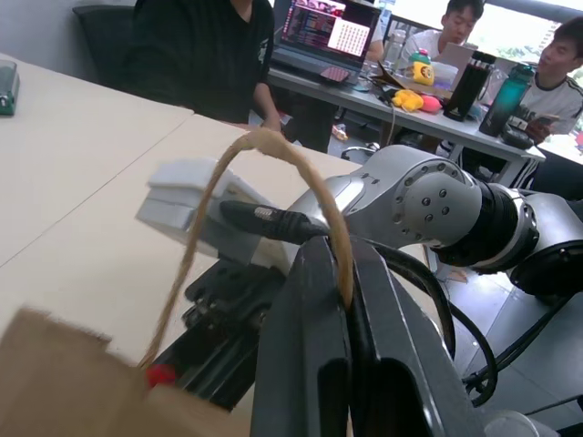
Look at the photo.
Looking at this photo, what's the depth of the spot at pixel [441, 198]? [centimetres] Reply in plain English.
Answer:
It's roughly 22 cm from the lens.
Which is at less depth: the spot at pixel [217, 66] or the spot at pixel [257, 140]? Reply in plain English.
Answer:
The spot at pixel [257, 140] is closest.
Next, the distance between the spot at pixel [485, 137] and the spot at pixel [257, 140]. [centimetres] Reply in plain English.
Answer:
I'd say 110 cm.
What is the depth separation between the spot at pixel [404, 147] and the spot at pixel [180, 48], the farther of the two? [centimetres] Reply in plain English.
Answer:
The spot at pixel [180, 48] is 65 cm farther back.
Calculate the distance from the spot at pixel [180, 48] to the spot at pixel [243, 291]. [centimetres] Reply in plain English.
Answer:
Best guess: 89 cm.
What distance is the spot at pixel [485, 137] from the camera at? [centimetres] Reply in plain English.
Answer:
Approximately 100 cm.
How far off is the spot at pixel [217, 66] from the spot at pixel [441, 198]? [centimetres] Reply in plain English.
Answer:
roughly 86 cm
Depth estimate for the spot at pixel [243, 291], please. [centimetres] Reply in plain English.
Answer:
Its depth is about 16 cm.
